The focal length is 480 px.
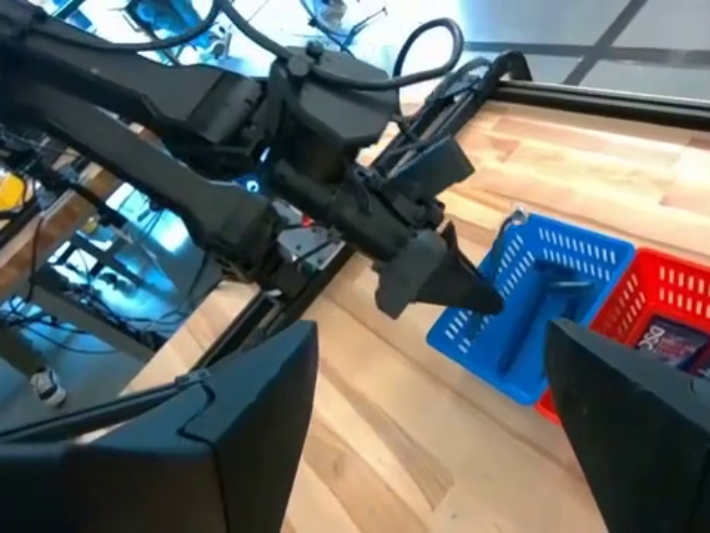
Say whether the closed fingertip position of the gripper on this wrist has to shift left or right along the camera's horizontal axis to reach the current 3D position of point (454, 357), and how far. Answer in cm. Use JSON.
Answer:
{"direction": "right", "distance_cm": 6.3}

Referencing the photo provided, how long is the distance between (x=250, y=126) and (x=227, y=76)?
0.045 meters

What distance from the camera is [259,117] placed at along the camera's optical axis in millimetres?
334

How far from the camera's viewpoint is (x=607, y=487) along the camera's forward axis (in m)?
0.080

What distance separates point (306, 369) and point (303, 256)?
50.2 centimetres

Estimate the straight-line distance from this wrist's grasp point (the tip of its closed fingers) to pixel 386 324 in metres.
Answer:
0.415

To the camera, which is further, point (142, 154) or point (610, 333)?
point (142, 154)

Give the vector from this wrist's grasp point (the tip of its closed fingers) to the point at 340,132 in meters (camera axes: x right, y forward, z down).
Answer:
(-0.027, 0.171, -0.095)

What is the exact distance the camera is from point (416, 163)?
0.352 meters

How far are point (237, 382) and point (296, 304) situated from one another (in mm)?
522

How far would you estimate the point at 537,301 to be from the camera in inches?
16.91

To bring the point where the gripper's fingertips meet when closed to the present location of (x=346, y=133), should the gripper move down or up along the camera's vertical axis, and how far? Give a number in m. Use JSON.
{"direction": "up", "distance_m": 0.095}

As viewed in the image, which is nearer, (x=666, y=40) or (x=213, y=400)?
(x=213, y=400)

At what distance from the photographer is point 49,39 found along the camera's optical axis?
0.363 meters

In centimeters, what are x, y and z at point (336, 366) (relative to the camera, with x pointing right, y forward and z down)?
(-1.9, 52.6, 10.8)

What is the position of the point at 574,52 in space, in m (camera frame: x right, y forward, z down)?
(0.967, 2.035, -0.942)

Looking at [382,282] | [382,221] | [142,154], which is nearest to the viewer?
[382,282]

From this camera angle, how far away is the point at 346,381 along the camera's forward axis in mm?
508

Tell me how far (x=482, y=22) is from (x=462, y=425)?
2679mm

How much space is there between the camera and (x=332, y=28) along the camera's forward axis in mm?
3269

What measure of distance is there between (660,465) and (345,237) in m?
0.300

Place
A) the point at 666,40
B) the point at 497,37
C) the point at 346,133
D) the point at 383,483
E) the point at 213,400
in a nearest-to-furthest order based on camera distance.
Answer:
the point at 213,400 < the point at 346,133 < the point at 383,483 < the point at 666,40 < the point at 497,37

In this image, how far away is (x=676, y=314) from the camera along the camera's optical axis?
1.194 ft

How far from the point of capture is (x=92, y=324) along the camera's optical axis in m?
1.943

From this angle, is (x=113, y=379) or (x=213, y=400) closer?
(x=213, y=400)

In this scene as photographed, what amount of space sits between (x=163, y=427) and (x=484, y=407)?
387 mm

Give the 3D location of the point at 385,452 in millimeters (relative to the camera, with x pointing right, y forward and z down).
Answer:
(28, 438, 169)
